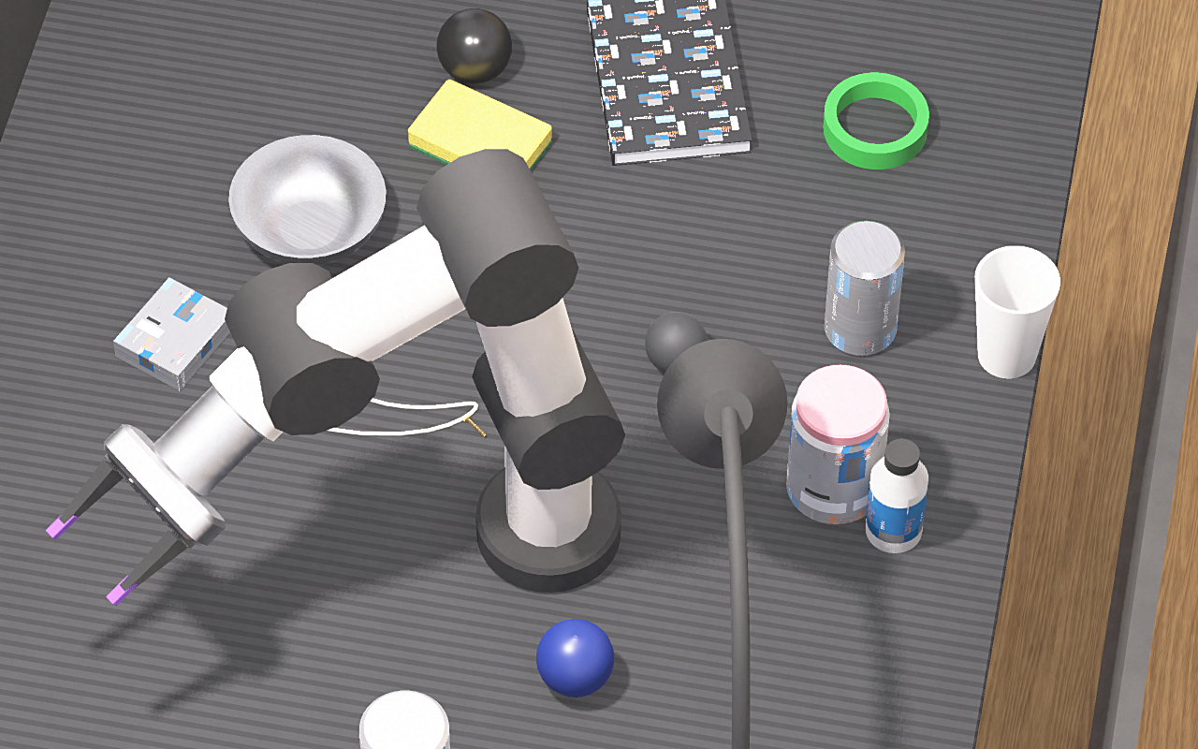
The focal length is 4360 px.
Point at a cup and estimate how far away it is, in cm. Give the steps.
Location: (1013, 308)
Endpoints: (1017, 246), (1017, 376)
Span in the image = 376 − 246 = 130 px
Physical span ≈ 12.2 cm
Distance from the camera = focal length × physical span ÷ span in the image = 4360 × 12.2 ÷ 130 = 409.2 cm
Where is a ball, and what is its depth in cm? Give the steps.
Location: (474, 46)
Endpoints: (437, 46), (511, 46)
Span in the image = 511 − 437 = 74 px
Physical span ≈ 6.9 cm
Distance from the camera = focal length × physical span ÷ span in the image = 4360 × 6.9 ÷ 74 = 406.5 cm
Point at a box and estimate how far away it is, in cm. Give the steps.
Location: (173, 334)
Endpoints: (142, 370), (205, 297)
Span in the image = √((205 − 142)² + (370 − 297)²) = 96 px
Physical span ≈ 9.1 cm
Distance from the camera = focal length × physical span ÷ span in the image = 4360 × 9.1 ÷ 96 = 413.3 cm
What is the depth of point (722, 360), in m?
3.614
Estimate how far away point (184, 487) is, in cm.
355.7
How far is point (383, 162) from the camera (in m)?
4.079
